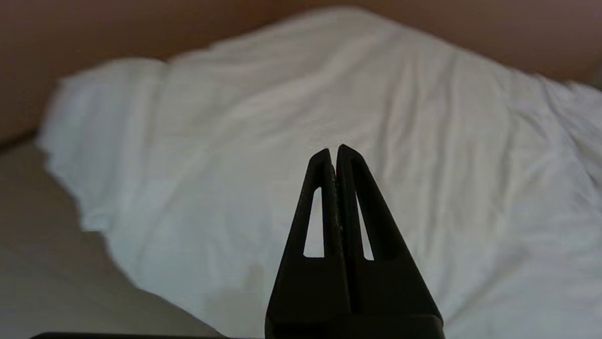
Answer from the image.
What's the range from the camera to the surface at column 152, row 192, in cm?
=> 55.7cm
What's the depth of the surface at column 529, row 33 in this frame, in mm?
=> 2088mm
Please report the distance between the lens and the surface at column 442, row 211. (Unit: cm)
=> 66.1cm
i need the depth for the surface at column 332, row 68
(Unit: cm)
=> 107.9cm
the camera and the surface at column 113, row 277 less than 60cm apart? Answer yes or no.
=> no
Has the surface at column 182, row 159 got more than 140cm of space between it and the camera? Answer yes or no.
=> no
